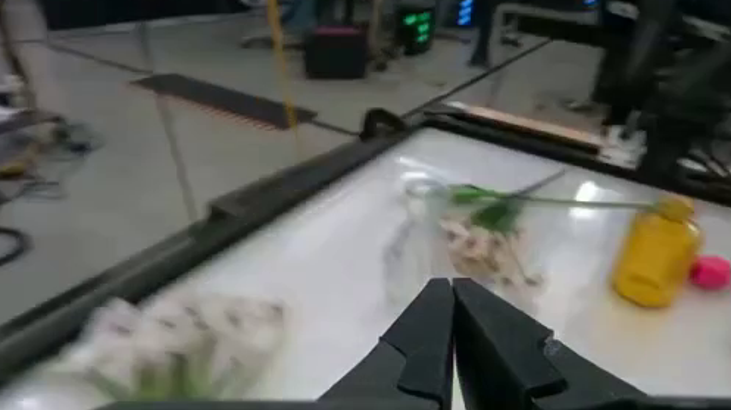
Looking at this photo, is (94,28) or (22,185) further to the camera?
(94,28)

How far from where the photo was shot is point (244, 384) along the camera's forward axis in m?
0.333

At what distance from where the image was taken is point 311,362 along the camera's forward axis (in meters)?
0.352

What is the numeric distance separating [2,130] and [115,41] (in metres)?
2.589

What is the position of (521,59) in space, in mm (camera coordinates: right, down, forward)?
(1696, -1578, 5098)

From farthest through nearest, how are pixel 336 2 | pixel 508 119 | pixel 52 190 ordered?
pixel 336 2
pixel 52 190
pixel 508 119

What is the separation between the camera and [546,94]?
161.79 inches

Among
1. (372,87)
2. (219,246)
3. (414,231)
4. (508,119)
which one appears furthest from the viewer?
(372,87)

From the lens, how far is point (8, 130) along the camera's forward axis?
2.675 meters

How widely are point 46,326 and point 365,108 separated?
335.0 centimetres

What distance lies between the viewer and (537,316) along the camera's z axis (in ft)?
1.322

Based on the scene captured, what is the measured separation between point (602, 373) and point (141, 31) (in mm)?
6041

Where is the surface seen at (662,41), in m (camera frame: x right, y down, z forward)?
(0.223, -0.123, 0.342)

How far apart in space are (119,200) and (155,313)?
212.4 cm

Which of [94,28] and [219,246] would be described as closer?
[219,246]

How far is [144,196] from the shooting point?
7.661ft

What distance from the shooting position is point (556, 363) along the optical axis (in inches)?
2.48

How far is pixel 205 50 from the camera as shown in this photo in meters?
4.787

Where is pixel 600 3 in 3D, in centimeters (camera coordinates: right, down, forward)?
(20.2, -17.3, 39.7)

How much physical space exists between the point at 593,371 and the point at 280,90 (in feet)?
13.076

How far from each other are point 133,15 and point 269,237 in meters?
5.461

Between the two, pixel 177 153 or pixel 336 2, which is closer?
pixel 177 153

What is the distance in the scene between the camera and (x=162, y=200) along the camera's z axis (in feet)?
7.549
